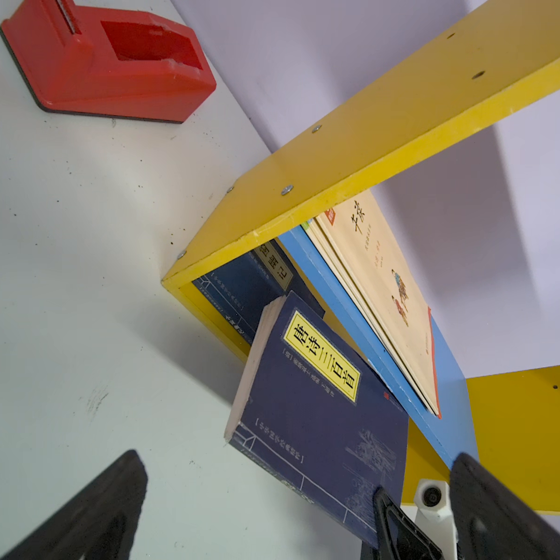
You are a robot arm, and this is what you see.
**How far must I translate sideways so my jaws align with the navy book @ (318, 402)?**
17 mm to the right

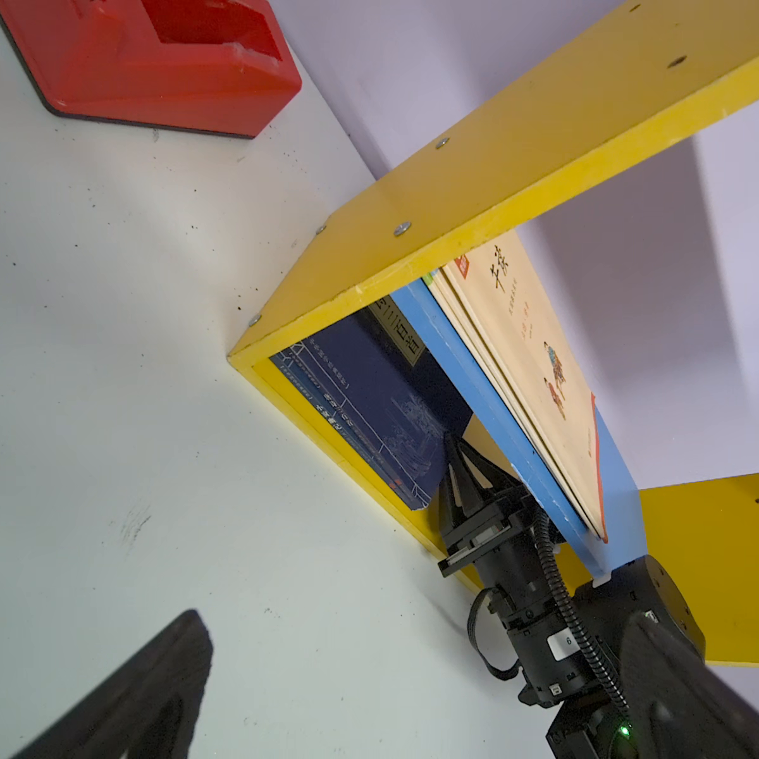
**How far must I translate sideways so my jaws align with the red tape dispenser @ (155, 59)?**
140 mm to the left

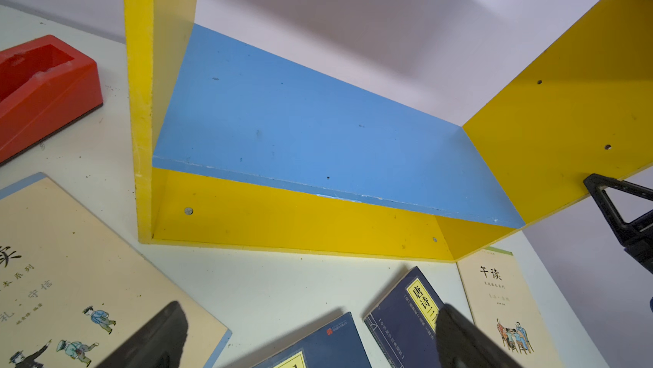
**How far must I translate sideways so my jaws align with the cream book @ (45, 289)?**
236 mm to the left

